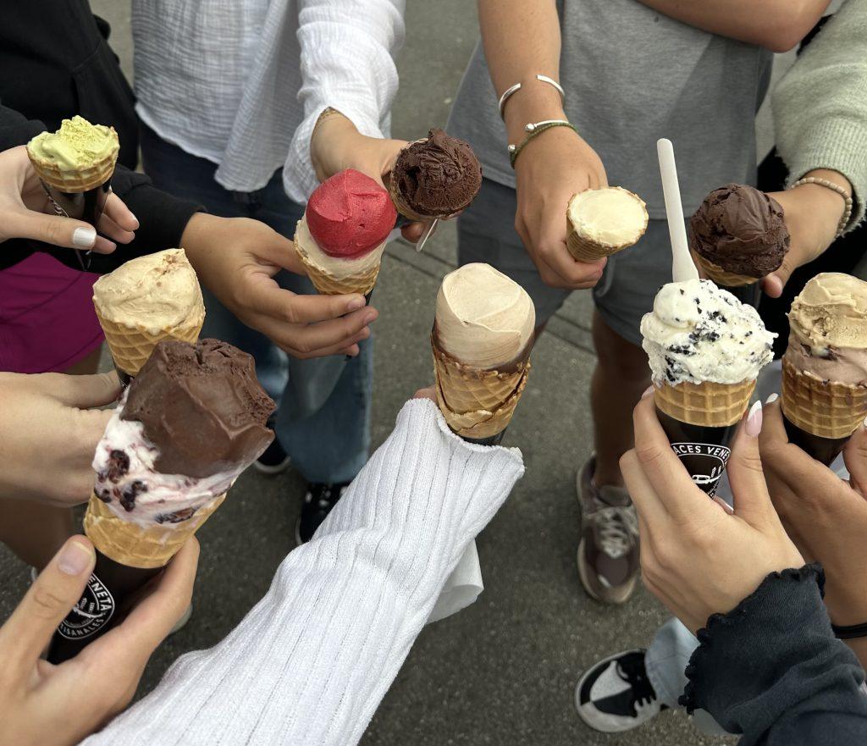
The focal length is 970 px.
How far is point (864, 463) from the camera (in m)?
0.57
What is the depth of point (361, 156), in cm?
64.1
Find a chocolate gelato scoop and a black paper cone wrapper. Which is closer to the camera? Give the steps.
Chocolate gelato scoop: pixel (201, 406), depth ≈ 42.1 cm
Black paper cone wrapper: pixel (99, 606), depth ≈ 49.0 cm
Comparison: 42.1 < 49.0
Closer: chocolate gelato scoop
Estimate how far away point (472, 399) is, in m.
0.54
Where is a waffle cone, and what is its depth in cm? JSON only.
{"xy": [140, 537], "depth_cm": 46.3}
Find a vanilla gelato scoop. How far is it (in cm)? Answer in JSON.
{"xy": [703, 336], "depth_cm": 50.0}
